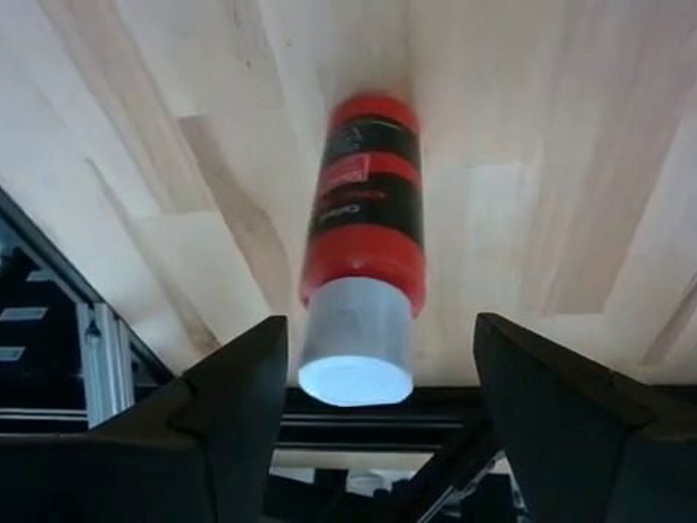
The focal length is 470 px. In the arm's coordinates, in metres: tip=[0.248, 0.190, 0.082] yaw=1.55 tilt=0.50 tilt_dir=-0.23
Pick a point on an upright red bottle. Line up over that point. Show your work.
Upright red bottle: pixel (365, 247)
Spot straight below the gripper: (394, 322)
Gap right in the image ≈ -0.008 m
Gap up in the image ≈ 0.006 m
Image right, in the arm's axes = (cos(yaw), sin(yaw)) = (cos(1.55), sin(1.55)) = (0.021, 1.000)
Image up, in the arm's axes = (-sin(yaw), cos(yaw)) = (-1.000, 0.021)
Move = gap right × image right + gap up × image up = -0.008 × (0.021, 1.000) + 0.006 × (-1.000, 0.021) = (-0.006, -0.008) m
Target = tip + move = (0.248, 0.190) + (-0.006, -0.008) = (0.242, 0.182) m
Distance to move = √((-0.006)² + (-0.008)²) = 0.010 m
Lined up to begin with (within 0.02 m)? 0.010 < 0.02, so yes
